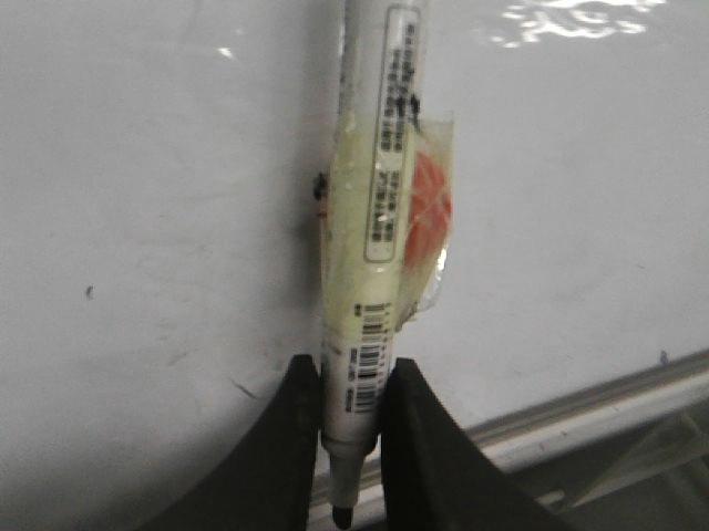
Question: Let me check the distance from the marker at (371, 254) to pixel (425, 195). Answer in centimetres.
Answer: 2

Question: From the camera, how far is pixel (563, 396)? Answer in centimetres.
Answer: 18

